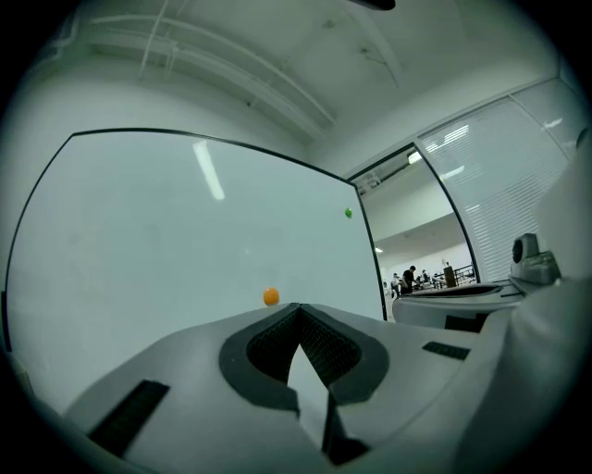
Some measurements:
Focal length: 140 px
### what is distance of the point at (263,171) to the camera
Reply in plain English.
From the lens, the point at (263,171) is about 35.8 centimeters away.

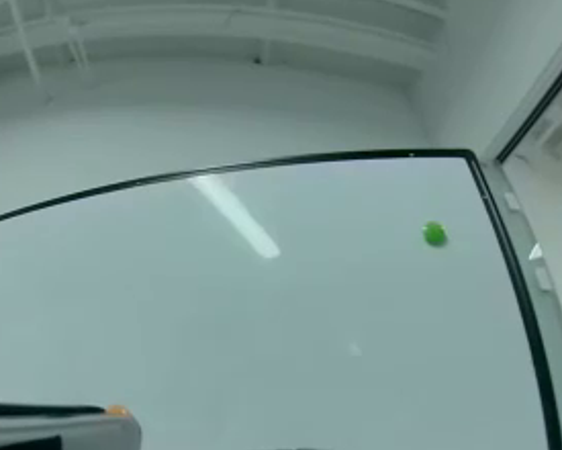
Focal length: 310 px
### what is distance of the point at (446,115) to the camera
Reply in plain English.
From the lens, the point at (446,115) is about 177.0 centimeters away.

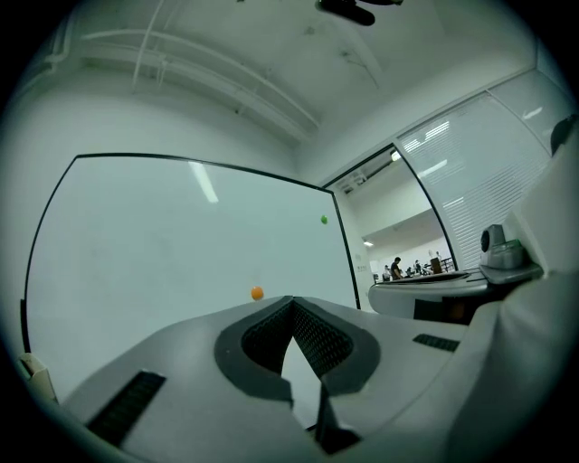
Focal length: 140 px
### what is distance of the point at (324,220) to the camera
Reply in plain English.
From the lens, the point at (324,220) is about 53.6 centimeters away.

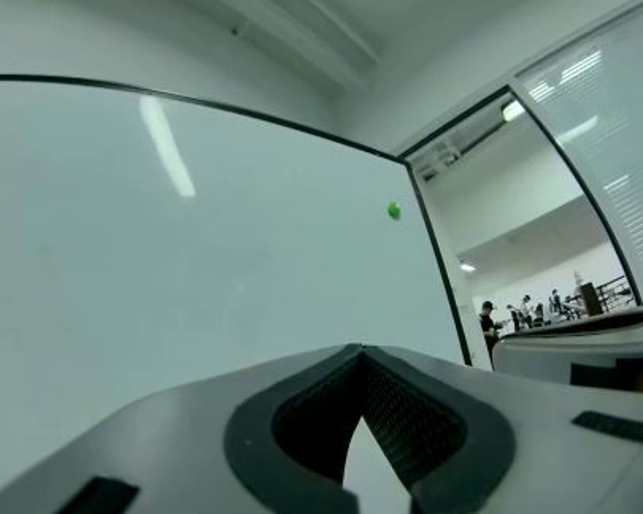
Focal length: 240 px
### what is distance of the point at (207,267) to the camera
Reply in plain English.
From the lens, the point at (207,267) is about 27.1 centimeters away.

